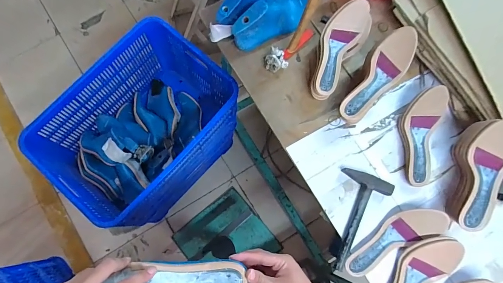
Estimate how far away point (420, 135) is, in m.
0.648
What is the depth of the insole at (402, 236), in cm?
64.3
